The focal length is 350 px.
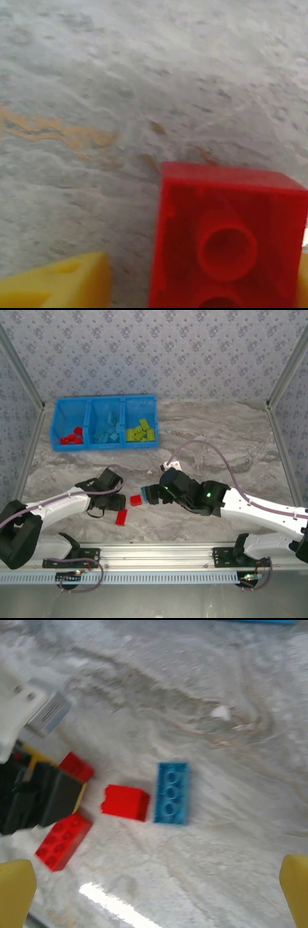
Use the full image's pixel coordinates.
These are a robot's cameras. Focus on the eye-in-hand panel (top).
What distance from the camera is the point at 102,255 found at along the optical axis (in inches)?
3.54

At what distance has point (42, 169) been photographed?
94 millimetres

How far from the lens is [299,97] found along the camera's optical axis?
9.0 centimetres

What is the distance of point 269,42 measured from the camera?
0.287 ft

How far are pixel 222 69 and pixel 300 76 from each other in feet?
0.07

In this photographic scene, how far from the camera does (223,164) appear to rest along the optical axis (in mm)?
93

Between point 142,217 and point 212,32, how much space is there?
52mm

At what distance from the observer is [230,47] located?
88 mm

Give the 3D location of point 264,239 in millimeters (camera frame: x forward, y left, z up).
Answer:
(74, -24, -18)

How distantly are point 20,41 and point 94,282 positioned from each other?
0.06m

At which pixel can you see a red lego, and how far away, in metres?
(226,264), 0.071 metres

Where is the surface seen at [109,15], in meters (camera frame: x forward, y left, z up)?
(0.087, 0.011, 0.034)

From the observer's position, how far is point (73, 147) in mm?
93

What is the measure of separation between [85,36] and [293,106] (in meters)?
0.06

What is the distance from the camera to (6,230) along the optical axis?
0.10 metres
